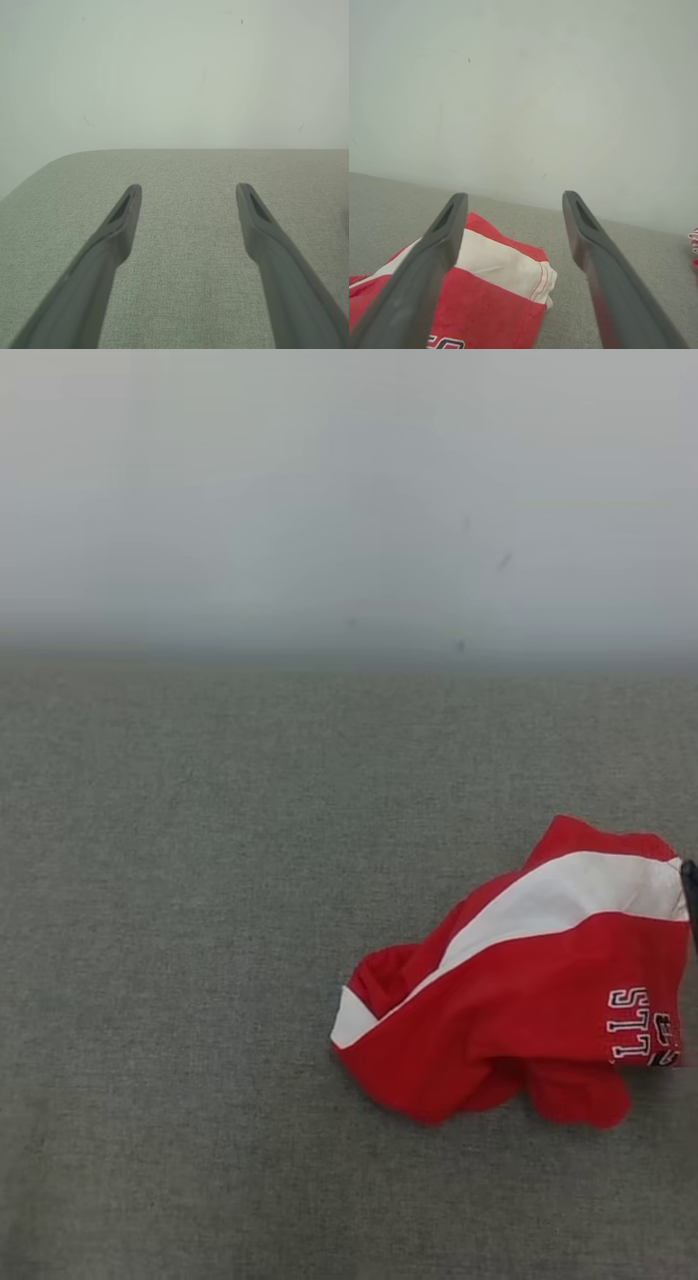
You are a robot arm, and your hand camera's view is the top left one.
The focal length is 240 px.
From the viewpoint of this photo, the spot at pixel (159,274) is 8.9 in away.
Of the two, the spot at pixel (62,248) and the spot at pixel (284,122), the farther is the spot at pixel (284,122).
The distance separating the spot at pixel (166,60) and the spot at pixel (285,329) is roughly 24.7 in.
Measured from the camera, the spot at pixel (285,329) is 2.4 in away.
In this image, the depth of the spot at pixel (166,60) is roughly 23.5 in.
